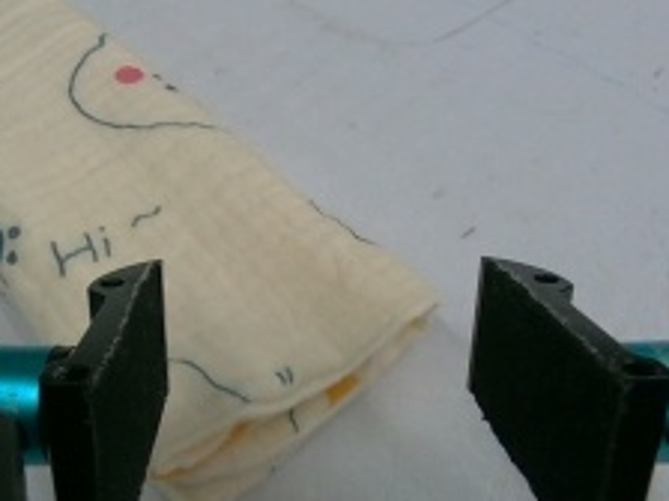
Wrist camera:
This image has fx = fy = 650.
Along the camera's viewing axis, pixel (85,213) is 15.1 cm out.
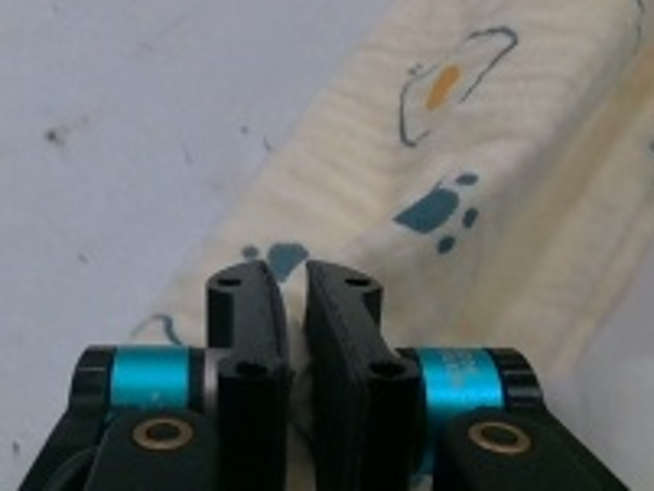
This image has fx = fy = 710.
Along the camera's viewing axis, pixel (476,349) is 9.0 cm out.
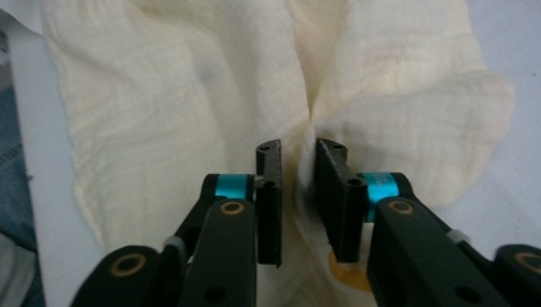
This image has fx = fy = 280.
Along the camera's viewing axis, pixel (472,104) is 10.0 cm out.
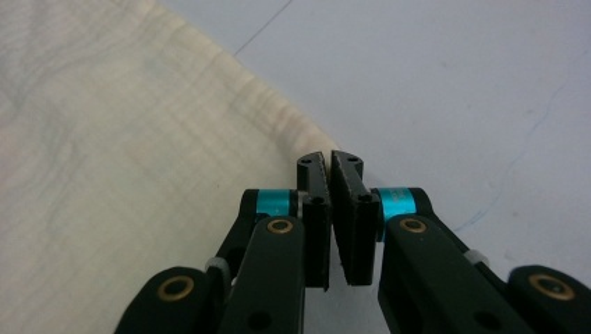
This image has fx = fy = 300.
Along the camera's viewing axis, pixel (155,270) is 11.1 cm out.
